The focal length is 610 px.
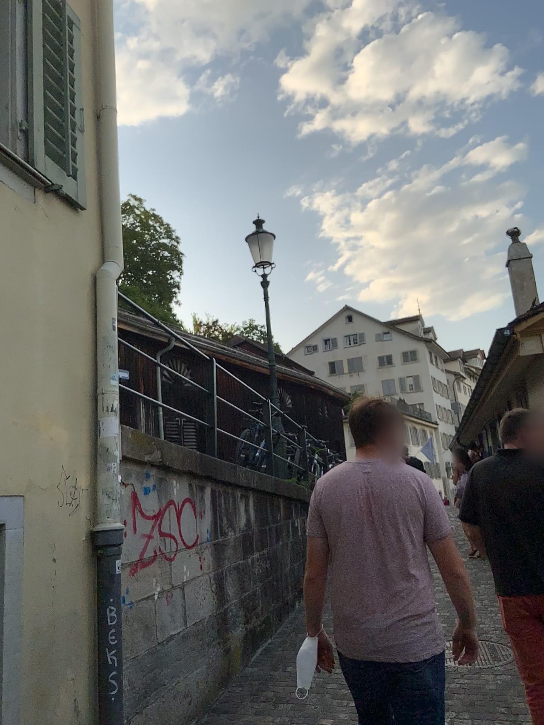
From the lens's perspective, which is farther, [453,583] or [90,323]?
[90,323]

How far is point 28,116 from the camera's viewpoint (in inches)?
112

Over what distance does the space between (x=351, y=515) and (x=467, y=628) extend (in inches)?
23.3

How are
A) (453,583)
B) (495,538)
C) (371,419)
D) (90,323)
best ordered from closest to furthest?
1. (453,583)
2. (371,419)
3. (495,538)
4. (90,323)

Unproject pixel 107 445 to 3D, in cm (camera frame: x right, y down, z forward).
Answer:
(-84, 43, 309)

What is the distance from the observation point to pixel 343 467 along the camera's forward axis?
2367 mm

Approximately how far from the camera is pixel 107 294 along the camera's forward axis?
3.25m

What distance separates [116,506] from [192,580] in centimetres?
138

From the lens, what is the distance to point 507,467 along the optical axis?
117 inches

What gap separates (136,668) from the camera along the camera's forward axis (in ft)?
10.6

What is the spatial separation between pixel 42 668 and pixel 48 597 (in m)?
0.27

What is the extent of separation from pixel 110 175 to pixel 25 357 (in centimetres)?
147

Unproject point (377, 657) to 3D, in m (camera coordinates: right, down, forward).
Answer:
(0.36, 1.02, 2.10)

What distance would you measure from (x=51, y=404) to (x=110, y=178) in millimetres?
1545

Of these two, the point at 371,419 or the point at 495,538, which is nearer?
the point at 371,419

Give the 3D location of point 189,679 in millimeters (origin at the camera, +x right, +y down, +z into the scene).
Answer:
(-538, 2065, 3936)

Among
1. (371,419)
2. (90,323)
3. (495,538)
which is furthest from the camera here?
(90,323)

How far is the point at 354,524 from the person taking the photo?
2.23m

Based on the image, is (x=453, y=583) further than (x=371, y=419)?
No

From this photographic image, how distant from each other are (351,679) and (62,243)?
7.68 ft

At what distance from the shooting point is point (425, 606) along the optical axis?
2141mm

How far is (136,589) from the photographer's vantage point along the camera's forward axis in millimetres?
3367

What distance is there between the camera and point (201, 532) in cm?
449
